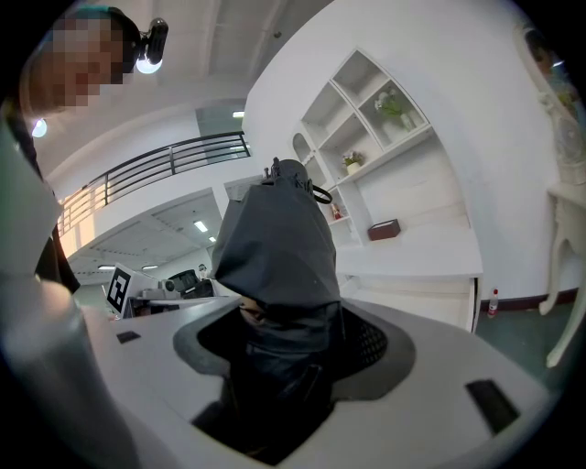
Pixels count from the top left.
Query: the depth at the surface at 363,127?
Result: 814 mm
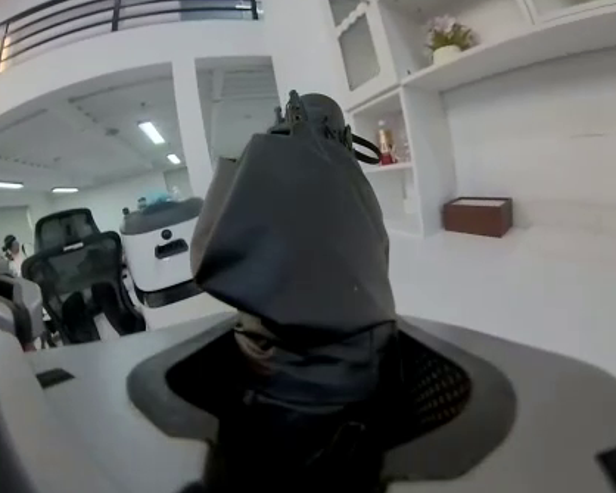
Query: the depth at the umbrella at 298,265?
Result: 77 mm
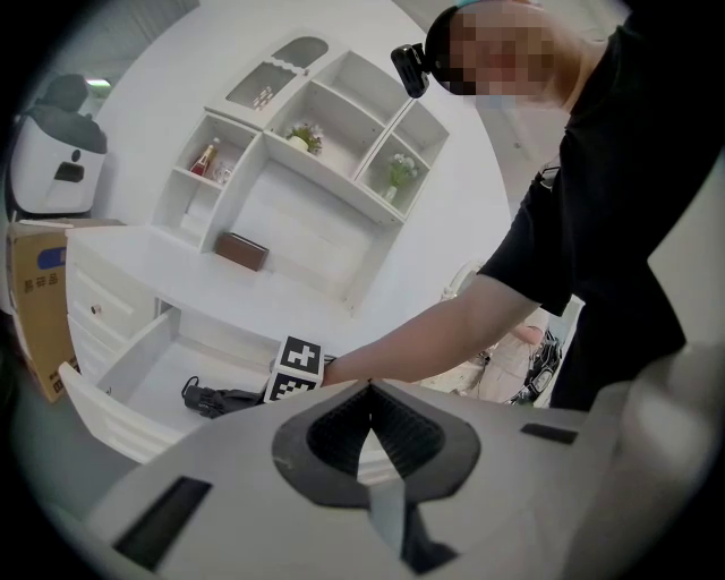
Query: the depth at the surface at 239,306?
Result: 370 mm
